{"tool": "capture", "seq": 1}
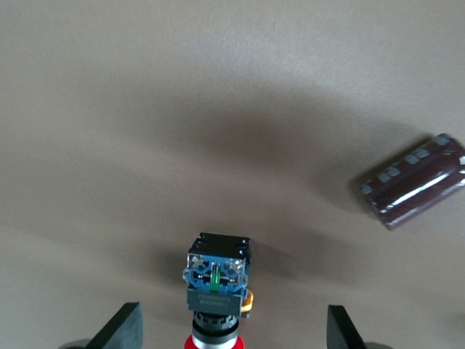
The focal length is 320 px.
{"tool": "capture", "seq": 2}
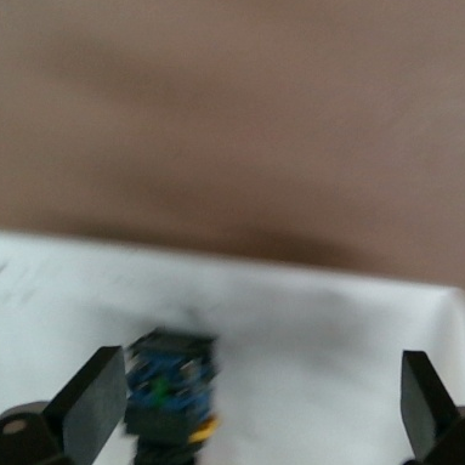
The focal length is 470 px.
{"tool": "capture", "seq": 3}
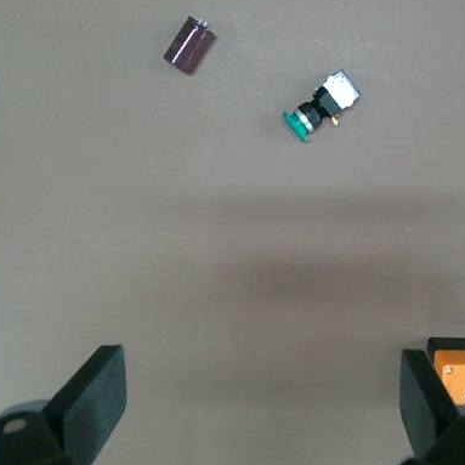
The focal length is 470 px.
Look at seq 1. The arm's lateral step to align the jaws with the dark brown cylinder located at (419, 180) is four inches right.
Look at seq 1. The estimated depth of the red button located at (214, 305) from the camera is seven inches.
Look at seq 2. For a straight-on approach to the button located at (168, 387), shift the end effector two inches left and one inch down.
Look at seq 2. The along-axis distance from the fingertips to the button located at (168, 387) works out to two inches.
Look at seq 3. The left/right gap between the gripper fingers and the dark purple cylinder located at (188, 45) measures four inches left.
